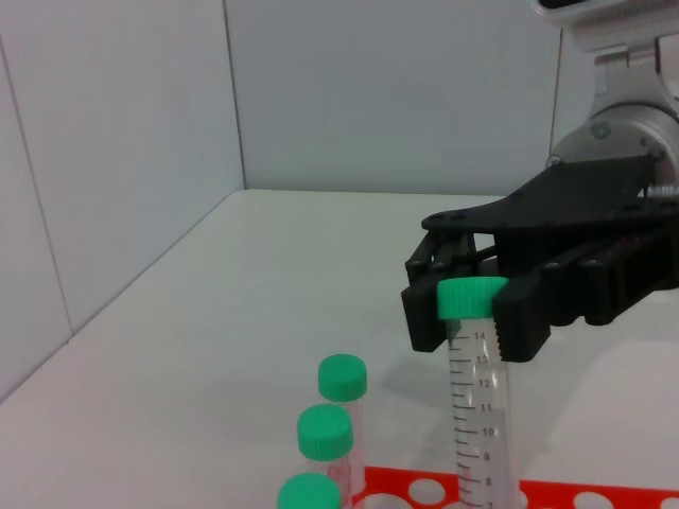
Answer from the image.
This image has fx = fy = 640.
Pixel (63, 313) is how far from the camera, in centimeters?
I'd estimate 50.4cm.
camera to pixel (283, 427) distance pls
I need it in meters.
Close to 0.410m.
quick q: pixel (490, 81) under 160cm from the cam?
yes
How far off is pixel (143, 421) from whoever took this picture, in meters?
Maybe 0.421m.
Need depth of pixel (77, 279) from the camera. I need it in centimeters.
Pixel (77, 279) sits about 51.8cm away.
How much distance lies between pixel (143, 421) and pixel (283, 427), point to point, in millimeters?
Looks like 92mm.
